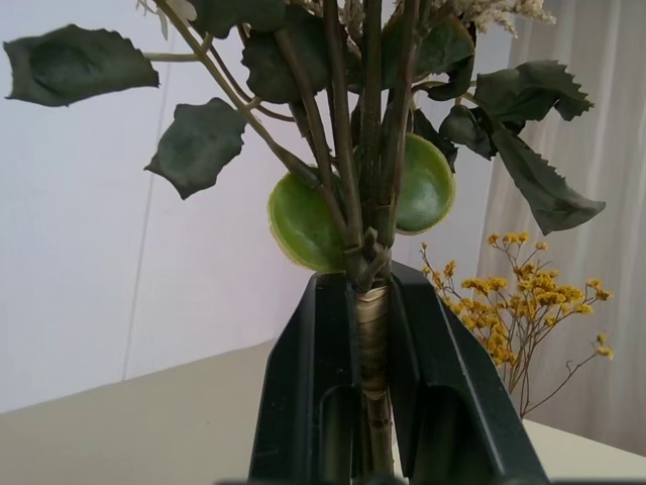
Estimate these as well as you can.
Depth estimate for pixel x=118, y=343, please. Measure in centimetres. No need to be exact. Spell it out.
sixty-one centimetres
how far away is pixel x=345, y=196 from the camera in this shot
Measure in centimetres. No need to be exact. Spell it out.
eight centimetres
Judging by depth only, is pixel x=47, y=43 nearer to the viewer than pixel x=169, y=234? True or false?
true
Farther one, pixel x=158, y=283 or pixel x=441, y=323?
pixel x=158, y=283
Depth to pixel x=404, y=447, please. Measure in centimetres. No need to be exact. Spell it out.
seven centimetres
